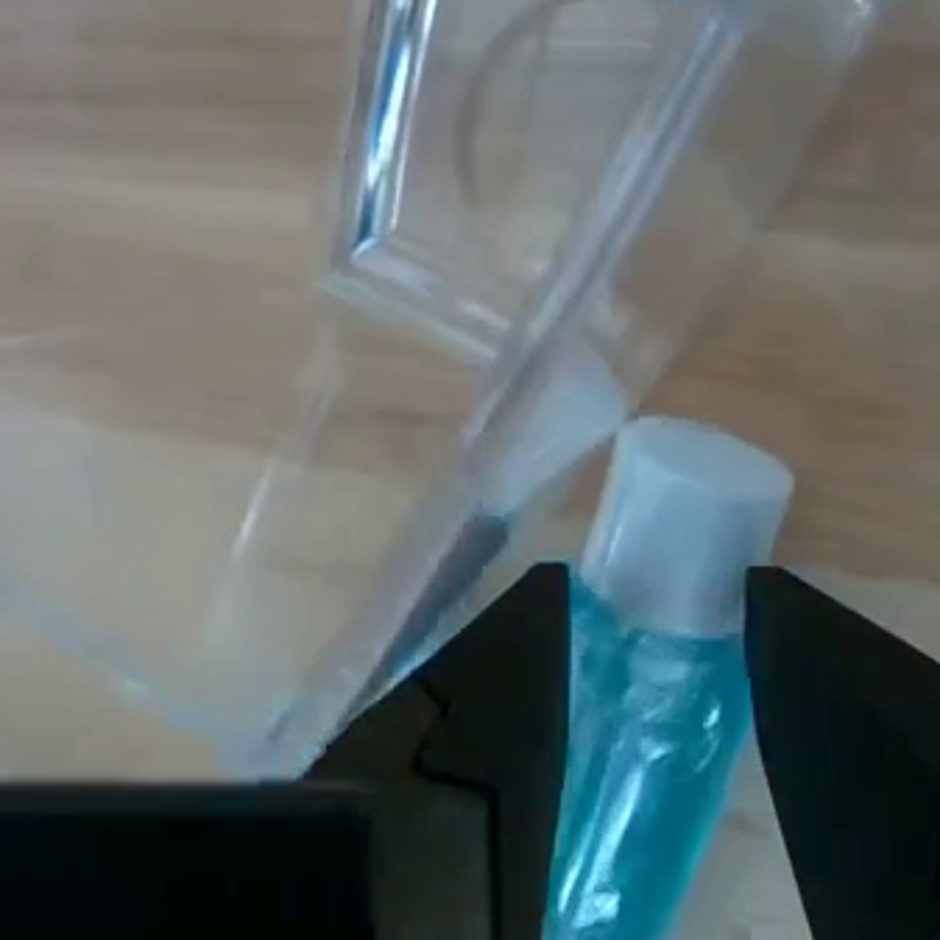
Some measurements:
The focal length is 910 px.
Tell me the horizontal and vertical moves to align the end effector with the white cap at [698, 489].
right: 6mm / up: 8mm
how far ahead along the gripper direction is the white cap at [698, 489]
15mm
